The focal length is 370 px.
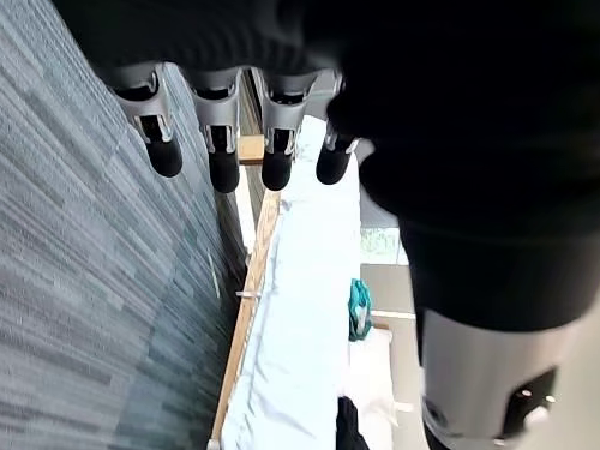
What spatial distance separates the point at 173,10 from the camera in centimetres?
7.3

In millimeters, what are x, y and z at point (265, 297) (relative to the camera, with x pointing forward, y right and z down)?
(1029, -96, 202)

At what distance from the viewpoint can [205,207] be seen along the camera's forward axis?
4.248ft

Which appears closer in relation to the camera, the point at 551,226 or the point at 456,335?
the point at 551,226

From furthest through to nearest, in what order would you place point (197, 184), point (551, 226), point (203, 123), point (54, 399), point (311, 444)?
point (197, 184)
point (311, 444)
point (54, 399)
point (203, 123)
point (551, 226)

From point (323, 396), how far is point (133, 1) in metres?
0.921

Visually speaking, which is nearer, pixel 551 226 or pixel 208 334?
pixel 551 226

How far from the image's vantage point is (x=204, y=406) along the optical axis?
1288mm

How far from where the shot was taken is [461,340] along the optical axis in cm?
8.7

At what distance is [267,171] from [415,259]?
109mm

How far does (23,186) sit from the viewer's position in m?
0.655

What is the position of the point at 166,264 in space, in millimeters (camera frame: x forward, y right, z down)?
(1064, -388, 115)

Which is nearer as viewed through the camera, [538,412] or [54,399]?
[538,412]

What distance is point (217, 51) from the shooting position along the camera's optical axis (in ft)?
0.262

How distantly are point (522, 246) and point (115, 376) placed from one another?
3.267 ft

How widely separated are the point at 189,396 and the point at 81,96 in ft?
3.042

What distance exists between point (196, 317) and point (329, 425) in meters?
0.594

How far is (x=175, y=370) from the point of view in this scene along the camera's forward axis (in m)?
1.106

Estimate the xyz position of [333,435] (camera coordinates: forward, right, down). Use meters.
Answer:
(0.847, 0.078, 0.495)

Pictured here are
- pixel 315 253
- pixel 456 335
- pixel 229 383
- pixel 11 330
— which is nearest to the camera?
pixel 456 335

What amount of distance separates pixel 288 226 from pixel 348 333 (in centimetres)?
36.4

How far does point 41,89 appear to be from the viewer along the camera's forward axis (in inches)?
27.33

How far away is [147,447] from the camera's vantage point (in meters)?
0.967
